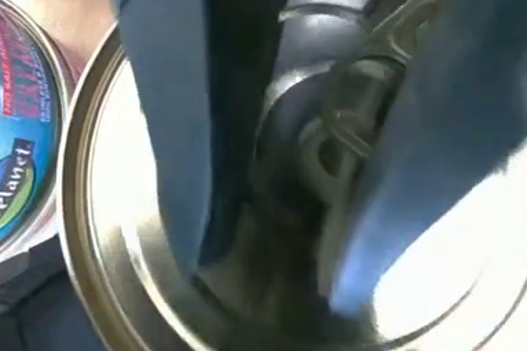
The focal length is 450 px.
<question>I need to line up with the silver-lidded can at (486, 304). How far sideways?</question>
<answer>right: 0.9 inches</answer>
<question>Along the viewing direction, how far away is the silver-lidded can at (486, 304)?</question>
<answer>2.7 inches</answer>
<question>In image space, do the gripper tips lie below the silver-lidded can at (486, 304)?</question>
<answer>no</answer>
